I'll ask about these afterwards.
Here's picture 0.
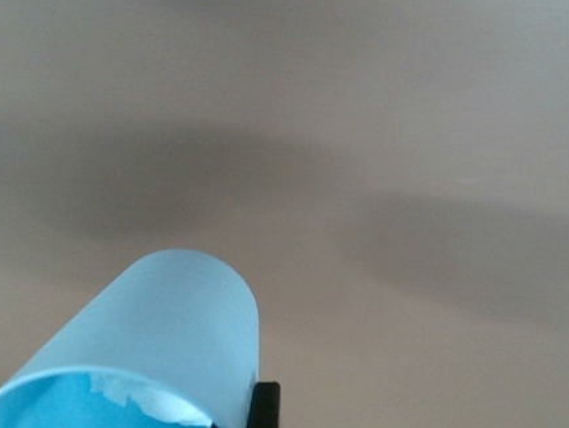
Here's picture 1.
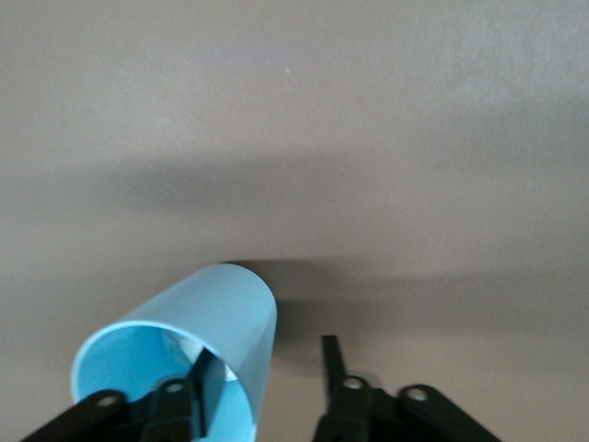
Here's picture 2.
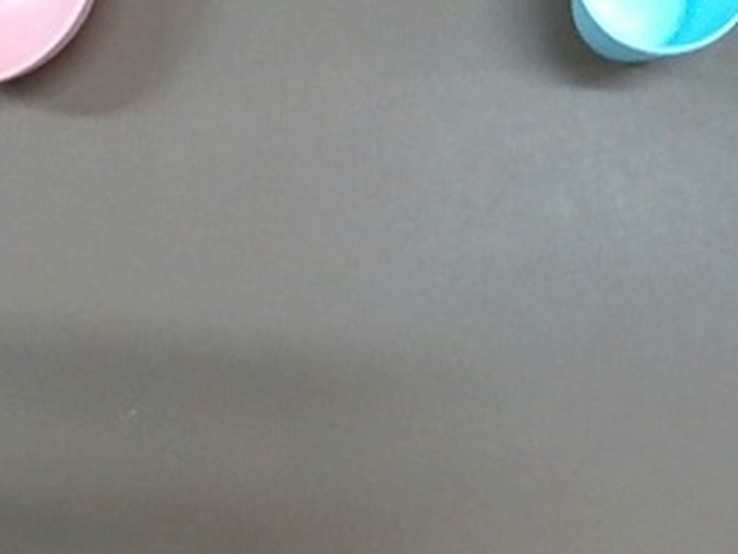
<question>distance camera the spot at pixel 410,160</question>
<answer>53.2 centimetres.</answer>
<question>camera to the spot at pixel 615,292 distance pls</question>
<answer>52.8 centimetres.</answer>
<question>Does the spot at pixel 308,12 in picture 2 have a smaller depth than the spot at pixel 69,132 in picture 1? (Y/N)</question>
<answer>N.</answer>
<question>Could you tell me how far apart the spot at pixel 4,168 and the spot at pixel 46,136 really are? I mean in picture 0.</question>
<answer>4.5 centimetres.</answer>
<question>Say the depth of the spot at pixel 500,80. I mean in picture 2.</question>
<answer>52.9 centimetres.</answer>
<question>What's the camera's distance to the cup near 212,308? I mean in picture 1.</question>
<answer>14.8 centimetres.</answer>
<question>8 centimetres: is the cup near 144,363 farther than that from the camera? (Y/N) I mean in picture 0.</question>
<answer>Y.</answer>
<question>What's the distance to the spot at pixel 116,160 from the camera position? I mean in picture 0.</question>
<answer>31.6 centimetres.</answer>
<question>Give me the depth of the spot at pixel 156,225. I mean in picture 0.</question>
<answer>33.4 centimetres.</answer>
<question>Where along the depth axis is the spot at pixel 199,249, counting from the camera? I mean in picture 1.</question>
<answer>21.0 centimetres.</answer>
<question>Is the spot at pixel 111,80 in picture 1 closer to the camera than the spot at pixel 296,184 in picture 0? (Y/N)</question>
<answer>Y.</answer>
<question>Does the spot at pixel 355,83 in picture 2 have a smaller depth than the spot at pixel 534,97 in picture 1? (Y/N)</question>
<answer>N.</answer>
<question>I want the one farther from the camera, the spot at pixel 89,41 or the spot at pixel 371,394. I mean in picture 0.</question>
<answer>The spot at pixel 371,394.</answer>
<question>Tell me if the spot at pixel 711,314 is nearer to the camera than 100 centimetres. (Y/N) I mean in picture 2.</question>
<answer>Y.</answer>
